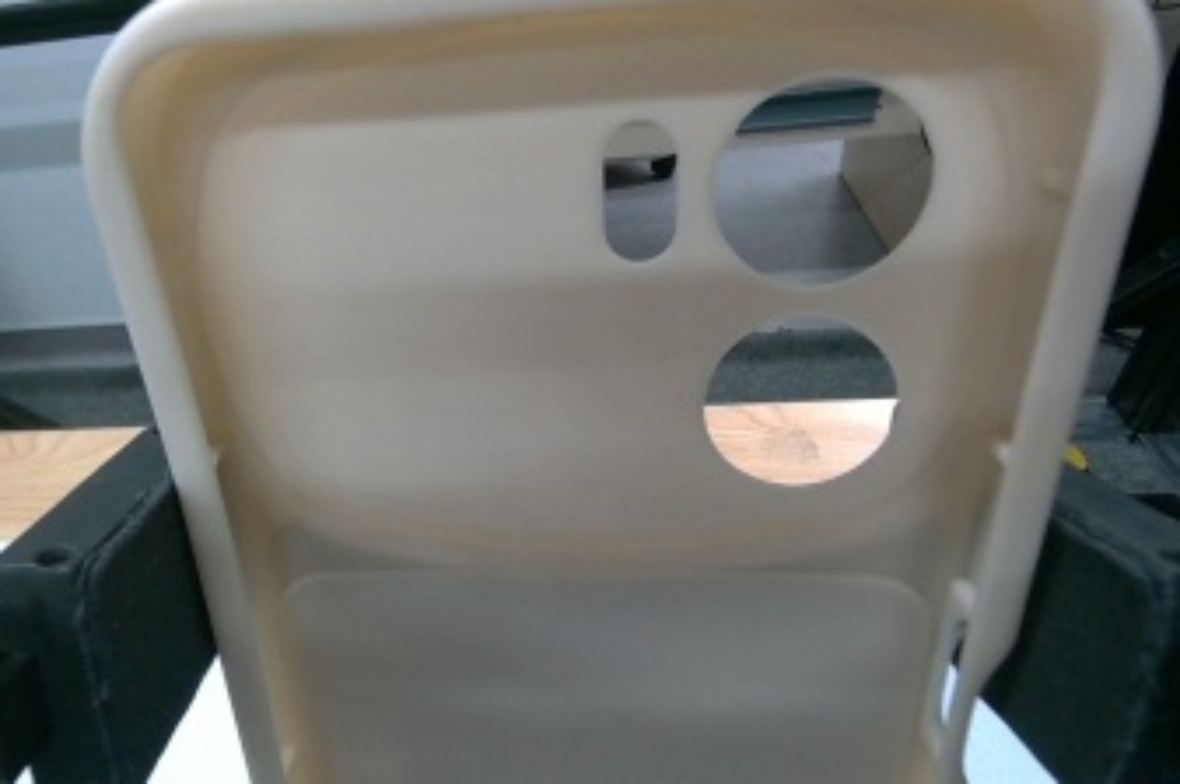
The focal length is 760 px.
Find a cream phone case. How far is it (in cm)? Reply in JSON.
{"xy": [597, 411], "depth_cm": 7.3}
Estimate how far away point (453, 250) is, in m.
0.07
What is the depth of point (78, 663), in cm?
6.2
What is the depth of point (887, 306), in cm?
6.7
